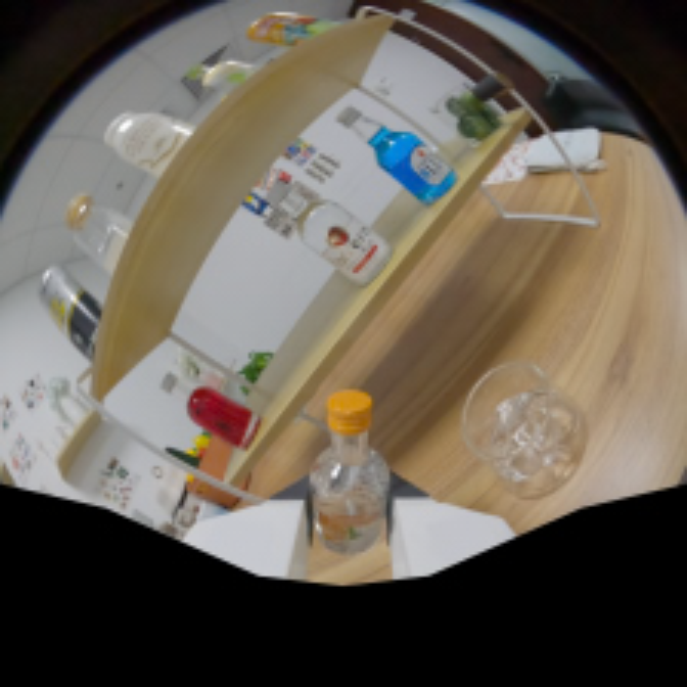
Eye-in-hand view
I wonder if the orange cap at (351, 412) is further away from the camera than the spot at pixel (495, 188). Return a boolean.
False

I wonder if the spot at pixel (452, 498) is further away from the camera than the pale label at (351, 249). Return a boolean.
True

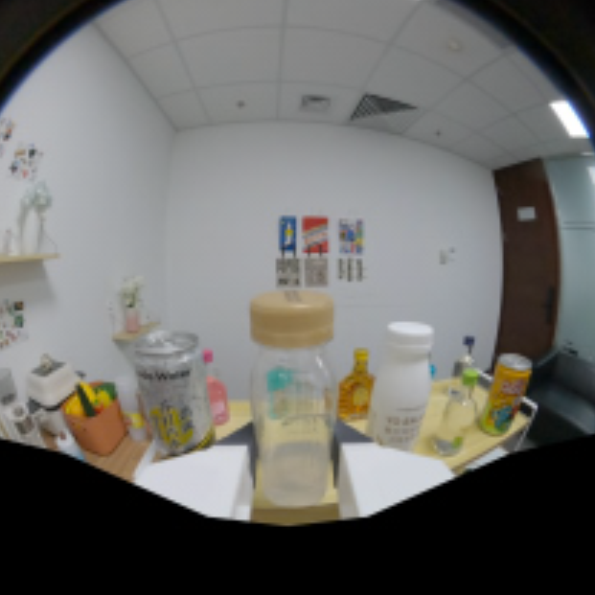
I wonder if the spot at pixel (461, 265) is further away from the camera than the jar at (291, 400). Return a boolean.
True

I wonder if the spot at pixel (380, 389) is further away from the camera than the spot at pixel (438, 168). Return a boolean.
False

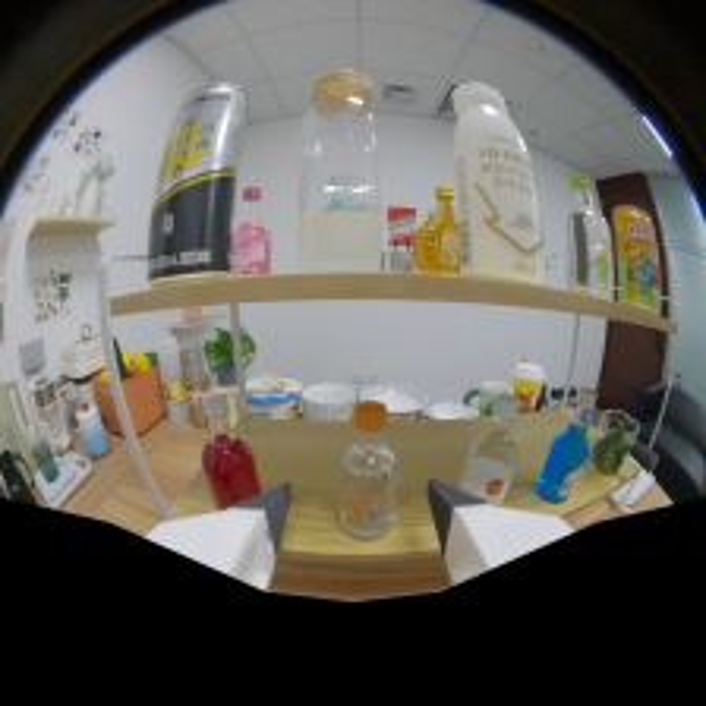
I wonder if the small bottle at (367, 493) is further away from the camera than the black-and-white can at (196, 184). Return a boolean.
True

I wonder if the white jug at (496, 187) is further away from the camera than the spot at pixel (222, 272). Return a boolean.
False

